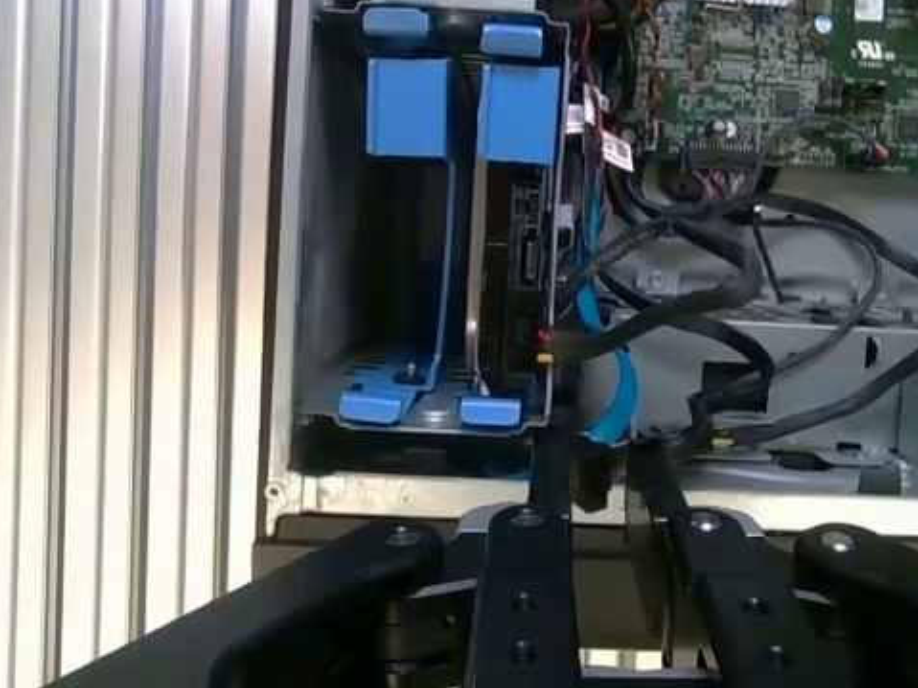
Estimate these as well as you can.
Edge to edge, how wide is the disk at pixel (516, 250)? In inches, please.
0.7 in
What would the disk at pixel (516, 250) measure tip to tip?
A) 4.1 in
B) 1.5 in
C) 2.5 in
C) 2.5 in
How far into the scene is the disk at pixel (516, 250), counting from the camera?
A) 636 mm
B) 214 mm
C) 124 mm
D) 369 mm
B) 214 mm
